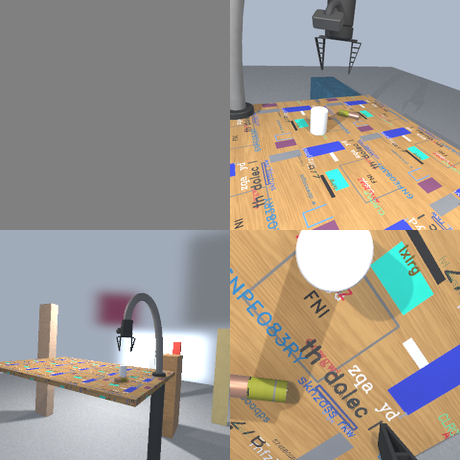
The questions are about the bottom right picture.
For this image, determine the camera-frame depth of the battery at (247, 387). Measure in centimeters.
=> 28.2 centimeters
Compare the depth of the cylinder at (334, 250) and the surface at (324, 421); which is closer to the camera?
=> The cylinder at (334, 250)
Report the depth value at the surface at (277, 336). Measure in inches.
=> 11.3 inches
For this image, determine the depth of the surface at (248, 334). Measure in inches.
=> 11.2 inches
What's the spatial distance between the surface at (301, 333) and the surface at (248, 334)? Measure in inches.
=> 1.9 inches
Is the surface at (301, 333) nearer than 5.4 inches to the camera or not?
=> No
